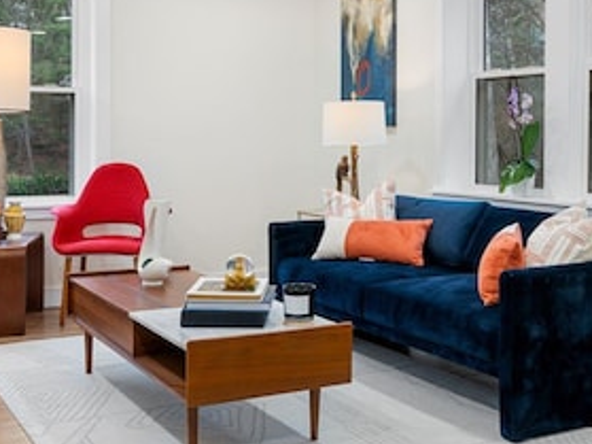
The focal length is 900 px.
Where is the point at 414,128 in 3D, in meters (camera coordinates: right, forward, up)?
(0.75, 5.58, 0.59)

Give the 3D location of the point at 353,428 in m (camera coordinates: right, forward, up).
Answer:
(0.22, 3.50, -0.78)

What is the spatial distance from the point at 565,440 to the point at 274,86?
3.81 metres

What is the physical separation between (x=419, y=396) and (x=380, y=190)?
143 cm

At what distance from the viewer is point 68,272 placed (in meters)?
5.49

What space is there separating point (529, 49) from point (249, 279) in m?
2.43

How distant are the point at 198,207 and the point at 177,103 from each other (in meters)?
0.75

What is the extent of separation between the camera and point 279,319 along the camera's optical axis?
328 cm

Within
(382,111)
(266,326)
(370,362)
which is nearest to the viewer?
(266,326)

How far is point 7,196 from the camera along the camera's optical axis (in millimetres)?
5760

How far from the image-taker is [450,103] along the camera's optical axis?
525cm

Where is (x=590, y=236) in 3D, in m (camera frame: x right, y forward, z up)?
(1.18, 3.60, -0.06)

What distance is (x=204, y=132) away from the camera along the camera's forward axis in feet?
20.7

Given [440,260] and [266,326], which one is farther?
[440,260]

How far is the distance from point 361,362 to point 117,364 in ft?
3.88

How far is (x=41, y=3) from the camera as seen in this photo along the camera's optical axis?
5809 mm

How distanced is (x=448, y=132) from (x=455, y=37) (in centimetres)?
57

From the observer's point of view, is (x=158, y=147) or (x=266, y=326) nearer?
(x=266, y=326)

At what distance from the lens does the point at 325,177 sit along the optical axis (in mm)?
6511

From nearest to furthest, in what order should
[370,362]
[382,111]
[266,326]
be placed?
[266,326] < [370,362] < [382,111]

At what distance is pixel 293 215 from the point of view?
666 centimetres

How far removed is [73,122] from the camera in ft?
19.6
